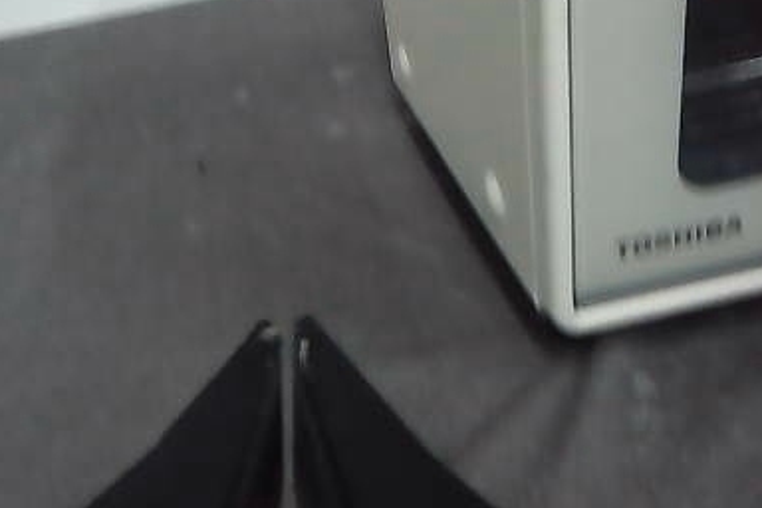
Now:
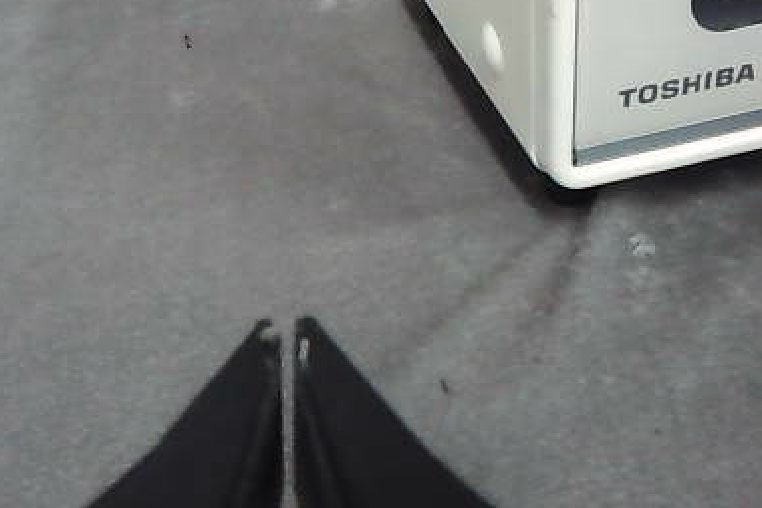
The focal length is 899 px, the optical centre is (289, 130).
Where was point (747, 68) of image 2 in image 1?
[734, 220]
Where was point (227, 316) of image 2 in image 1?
hidden
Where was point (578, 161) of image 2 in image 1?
[579, 305]
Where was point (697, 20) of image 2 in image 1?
[685, 179]
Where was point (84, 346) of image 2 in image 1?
hidden
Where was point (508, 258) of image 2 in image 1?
[516, 397]
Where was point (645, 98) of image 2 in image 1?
[640, 248]
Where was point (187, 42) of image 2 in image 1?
[202, 169]
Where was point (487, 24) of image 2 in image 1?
[488, 171]
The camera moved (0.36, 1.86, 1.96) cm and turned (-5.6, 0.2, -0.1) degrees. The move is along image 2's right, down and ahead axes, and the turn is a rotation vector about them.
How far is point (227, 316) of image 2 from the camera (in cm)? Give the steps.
Same point in image 1: hidden, so can't triangulate
Estimated depth ≈ 29.4 cm
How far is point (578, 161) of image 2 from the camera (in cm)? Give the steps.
Same point in image 1: (579, 305)
Lens distortion: small
Corrected for the turn = (579, 305) rotated by (5.6, -0.2, 0.1) degrees = (571, 216)
Parallax in y = 216 - 161 = 55 px
Pixels from centre = 216 - 130 = 86 px
Depth = (focal length * move down - pixels from centre * move ahead) / parallax = (899 * 1.86 - 86 * 1.96) / 55 = (1672.14 - 168.56) / 55 = 1503.58 / 55 = 27.3 cm
